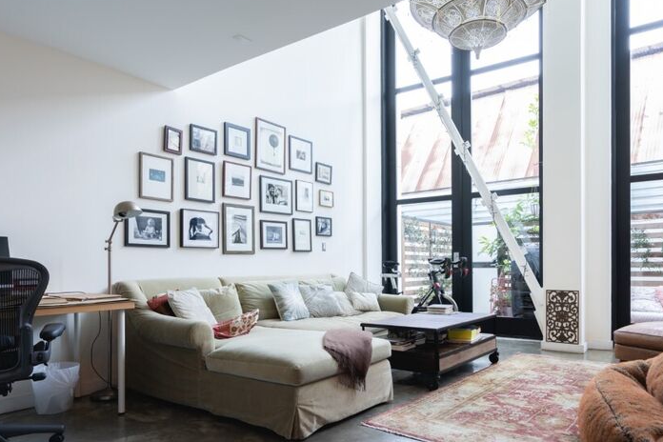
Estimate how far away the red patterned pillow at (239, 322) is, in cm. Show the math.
Opposite edges: (213, 335), (258, 317)
True span ≈ 37.7 cm
Apparent span = √((258 − 213)² + (335 − 317)²) = 48 px
Focal length ≈ 460 px
Distance from the camera = focal length × true span ÷ apparent span = 460 × 37.7 ÷ 48 = 361.3 cm
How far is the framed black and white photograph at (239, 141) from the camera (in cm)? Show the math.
Opposite edges: (237, 124), (237, 158)
True span ≈ 34.2 cm
Apparent span = 158 − 124 = 34 px
Distance from the camera = focal length × true span ÷ apparent span = 460 × 34.2 ÷ 34 = 462.7 cm
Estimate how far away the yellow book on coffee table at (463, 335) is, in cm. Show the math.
Opposite edges: (446, 335), (479, 335)
True span ≈ 28.6 cm
Apparent span = 479 − 446 = 33 px
Distance from the camera = focal length × true span ÷ apparent span = 460 × 28.6 ÷ 33 = 398.7 cm
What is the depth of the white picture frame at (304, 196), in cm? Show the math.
Opposite edges: (304, 180), (304, 212)
True span ≈ 37.8 cm
Apparent span = 212 − 180 = 32 px
Distance from the camera = focal length × true span ÷ apparent span = 460 × 37.8 ÷ 32 = 543.4 cm
